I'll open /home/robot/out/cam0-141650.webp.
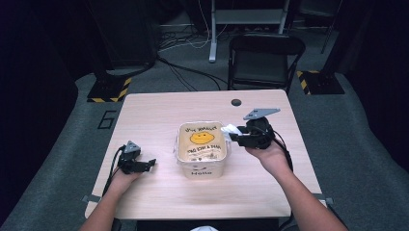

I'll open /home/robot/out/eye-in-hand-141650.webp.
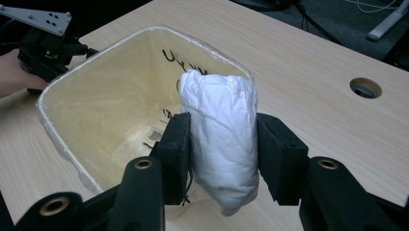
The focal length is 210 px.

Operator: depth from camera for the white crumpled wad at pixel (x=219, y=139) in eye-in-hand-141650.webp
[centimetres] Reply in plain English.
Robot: From the lens, the white crumpled wad at pixel (x=219, y=139) in eye-in-hand-141650.webp is about 9.2 cm away.
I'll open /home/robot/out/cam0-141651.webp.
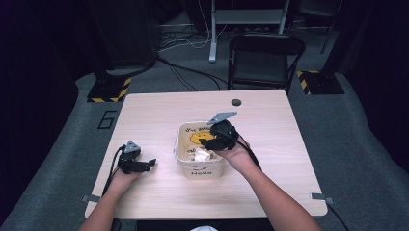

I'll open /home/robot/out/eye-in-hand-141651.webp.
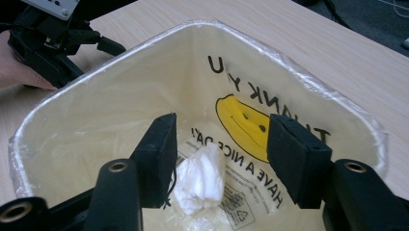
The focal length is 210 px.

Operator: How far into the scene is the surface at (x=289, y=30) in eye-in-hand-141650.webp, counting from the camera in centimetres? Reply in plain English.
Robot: The range from the camera to the surface at (x=289, y=30) in eye-in-hand-141650.webp is 46.4 cm.
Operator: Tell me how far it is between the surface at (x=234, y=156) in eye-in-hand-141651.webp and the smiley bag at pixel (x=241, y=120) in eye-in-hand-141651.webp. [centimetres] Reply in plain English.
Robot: The real-world distance between the surface at (x=234, y=156) in eye-in-hand-141651.webp and the smiley bag at pixel (x=241, y=120) in eye-in-hand-141651.webp is approximately 5.7 cm.
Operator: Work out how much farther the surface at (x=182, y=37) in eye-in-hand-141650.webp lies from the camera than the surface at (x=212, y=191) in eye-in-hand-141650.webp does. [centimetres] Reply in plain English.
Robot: With the surface at (x=212, y=191) in eye-in-hand-141650.webp set to zero depth, the surface at (x=182, y=37) in eye-in-hand-141650.webp sits at 13.8 cm.
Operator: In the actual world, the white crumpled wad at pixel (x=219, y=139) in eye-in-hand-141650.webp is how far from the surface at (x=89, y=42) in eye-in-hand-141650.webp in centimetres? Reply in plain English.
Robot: The straight-line distance between the white crumpled wad at pixel (x=219, y=139) in eye-in-hand-141650.webp and the surface at (x=89, y=42) in eye-in-hand-141650.webp is 50.9 cm.
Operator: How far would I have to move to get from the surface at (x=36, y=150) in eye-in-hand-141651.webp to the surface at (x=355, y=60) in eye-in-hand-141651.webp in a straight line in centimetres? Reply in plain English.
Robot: Taking depth into account, the surface at (x=36, y=150) in eye-in-hand-141651.webp and the surface at (x=355, y=60) in eye-in-hand-141651.webp are 42.3 cm apart.
